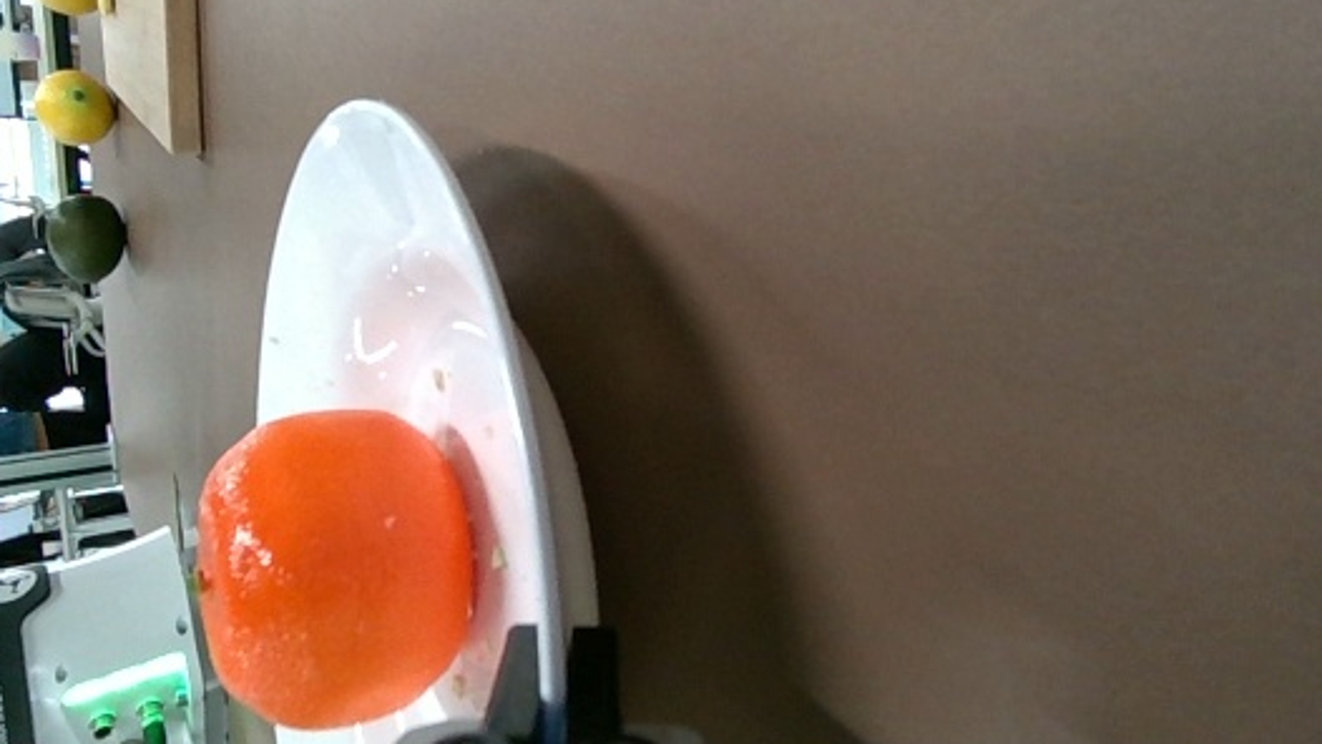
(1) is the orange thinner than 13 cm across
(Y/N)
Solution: Y
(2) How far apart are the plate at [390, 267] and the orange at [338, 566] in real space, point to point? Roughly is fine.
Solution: 8 cm
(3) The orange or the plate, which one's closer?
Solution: the orange
